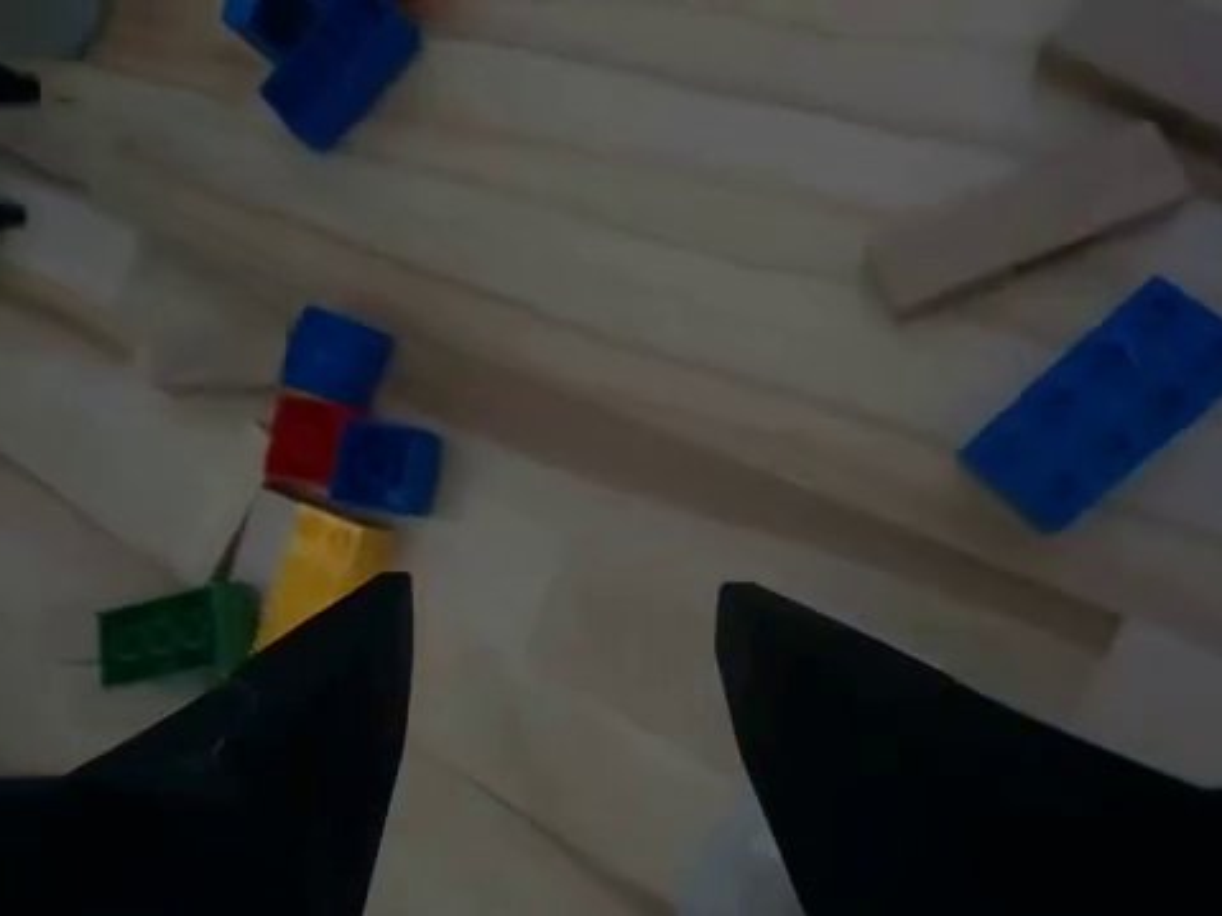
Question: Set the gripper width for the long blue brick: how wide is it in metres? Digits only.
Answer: 0.032

